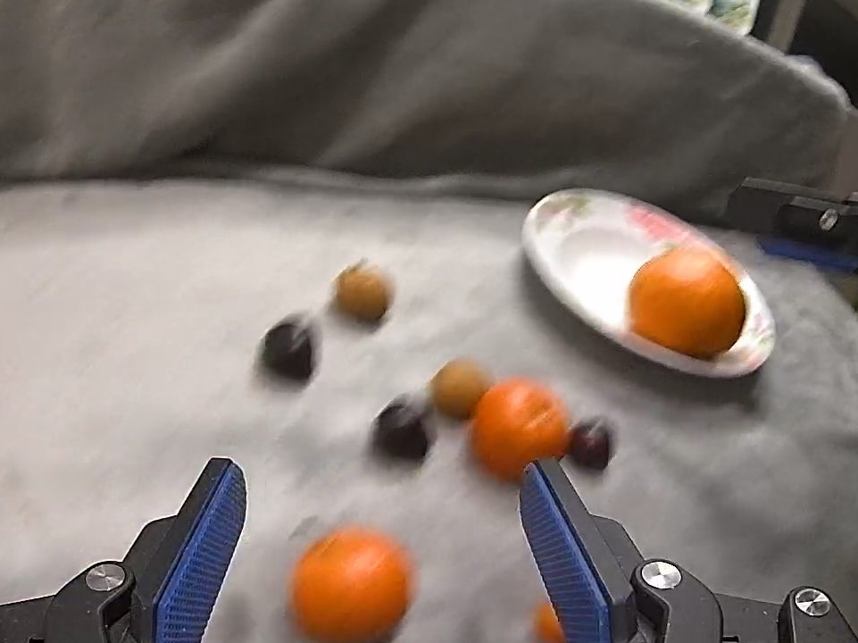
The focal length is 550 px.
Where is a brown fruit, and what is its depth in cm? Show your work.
Pixel: (455, 391)
Edges: (442, 413), (474, 363)
Apparent span = √((474 - 442)² + (413 - 363)²) = 59 px
True span ≈ 2.6 cm
Depth = focal length × true span / apparent span = 550 × 2.6 / 59 = 24.2 cm
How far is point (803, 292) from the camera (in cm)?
40.8
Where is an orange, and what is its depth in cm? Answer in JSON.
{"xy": [684, 298], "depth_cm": 24.8}
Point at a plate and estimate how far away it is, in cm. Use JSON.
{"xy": [584, 242], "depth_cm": 35.4}
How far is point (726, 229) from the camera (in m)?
0.476
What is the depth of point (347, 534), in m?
0.160
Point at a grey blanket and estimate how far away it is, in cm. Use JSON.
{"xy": [371, 32], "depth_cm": 31.5}
